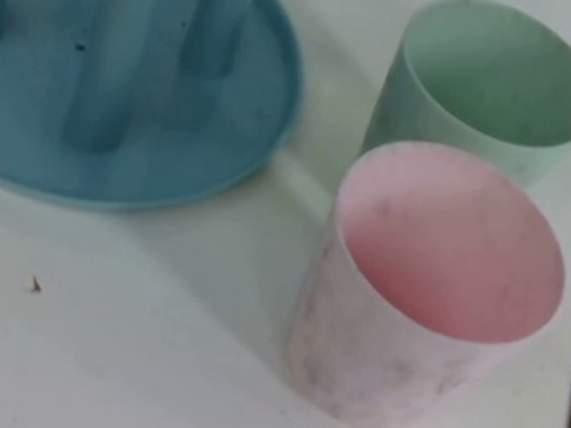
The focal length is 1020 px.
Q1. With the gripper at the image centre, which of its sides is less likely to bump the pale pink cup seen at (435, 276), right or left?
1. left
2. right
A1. 1.

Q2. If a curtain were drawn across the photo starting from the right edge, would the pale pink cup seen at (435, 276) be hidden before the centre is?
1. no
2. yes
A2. 2.

